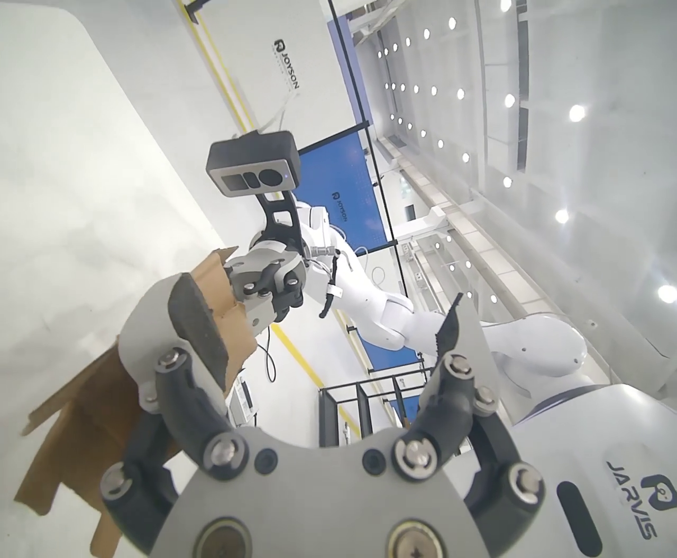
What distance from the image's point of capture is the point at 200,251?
0.48 metres

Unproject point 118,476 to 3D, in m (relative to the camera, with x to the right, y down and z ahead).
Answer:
(-0.053, 0.050, 0.060)

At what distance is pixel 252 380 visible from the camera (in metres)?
1.55

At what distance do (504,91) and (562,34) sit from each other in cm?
126.1

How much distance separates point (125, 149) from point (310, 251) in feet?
1.09

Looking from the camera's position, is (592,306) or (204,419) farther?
(592,306)

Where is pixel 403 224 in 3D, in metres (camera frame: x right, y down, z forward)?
(2.150, -1.575, 6.746)

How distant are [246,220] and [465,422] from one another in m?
2.21

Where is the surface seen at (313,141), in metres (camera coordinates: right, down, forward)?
(-0.107, -1.519, 2.677)

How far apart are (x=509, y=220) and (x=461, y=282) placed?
172.7 cm

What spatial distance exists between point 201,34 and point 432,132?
6188 millimetres

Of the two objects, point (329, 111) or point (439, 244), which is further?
point (439, 244)

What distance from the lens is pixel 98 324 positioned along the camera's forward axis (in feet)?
0.89

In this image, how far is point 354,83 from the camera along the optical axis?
2383mm

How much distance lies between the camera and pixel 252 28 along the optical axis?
6.870ft

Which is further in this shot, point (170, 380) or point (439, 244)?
point (439, 244)

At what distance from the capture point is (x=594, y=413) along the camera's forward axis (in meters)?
0.28

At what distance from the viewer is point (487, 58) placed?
4.29m

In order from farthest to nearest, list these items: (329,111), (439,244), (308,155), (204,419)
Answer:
(439,244) > (308,155) > (329,111) > (204,419)

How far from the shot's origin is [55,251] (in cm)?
24.4

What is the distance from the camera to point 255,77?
2341mm

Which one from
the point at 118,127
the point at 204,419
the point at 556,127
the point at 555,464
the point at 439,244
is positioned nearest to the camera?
the point at 204,419

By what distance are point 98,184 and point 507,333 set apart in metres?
0.66
